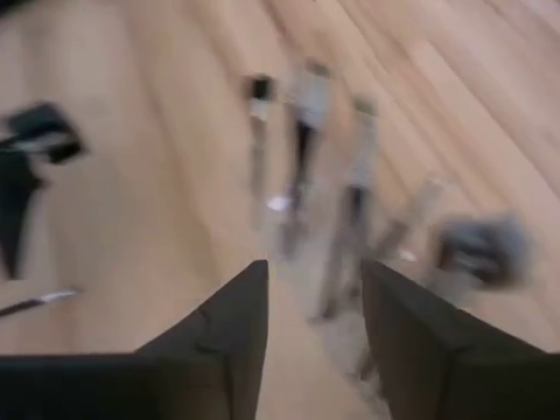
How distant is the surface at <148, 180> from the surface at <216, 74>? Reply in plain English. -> ~0.126 m
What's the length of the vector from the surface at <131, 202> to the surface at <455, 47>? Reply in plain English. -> Somewhere around 0.323 m.
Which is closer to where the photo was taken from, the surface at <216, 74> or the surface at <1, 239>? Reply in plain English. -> Going with the surface at <1, 239>.
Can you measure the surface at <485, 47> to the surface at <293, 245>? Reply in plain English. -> I get 0.243 m.
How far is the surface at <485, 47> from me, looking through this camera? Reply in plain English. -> 0.329 m from the camera.
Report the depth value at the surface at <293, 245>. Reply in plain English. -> 0.299 m, roughly.
